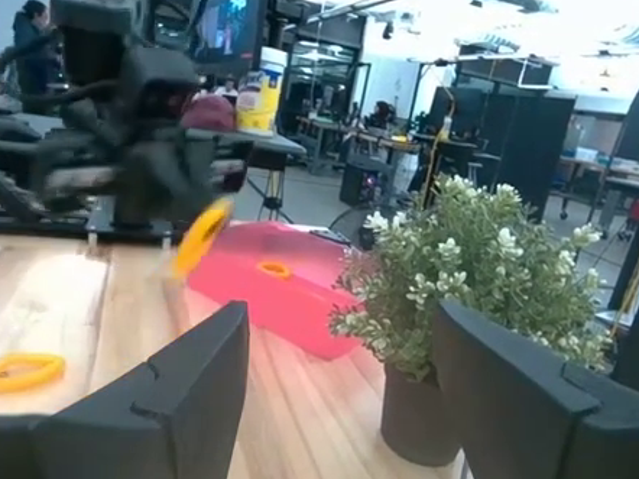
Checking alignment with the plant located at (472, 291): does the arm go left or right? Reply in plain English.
The answer is right.
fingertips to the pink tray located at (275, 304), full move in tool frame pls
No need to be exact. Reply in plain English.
Go 40 millimeters to the left, 193 millimeters down and 369 millimeters forward.
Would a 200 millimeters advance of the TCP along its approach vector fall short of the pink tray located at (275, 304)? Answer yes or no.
yes
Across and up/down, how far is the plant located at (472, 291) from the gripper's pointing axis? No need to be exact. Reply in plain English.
The in-plane displacement from the gripper axis to the plant located at (472, 291) amounts to 89 millimeters to the right and 68 millimeters down.
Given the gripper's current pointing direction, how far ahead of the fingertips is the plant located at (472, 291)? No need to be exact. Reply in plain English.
151 millimeters from the fingertips.
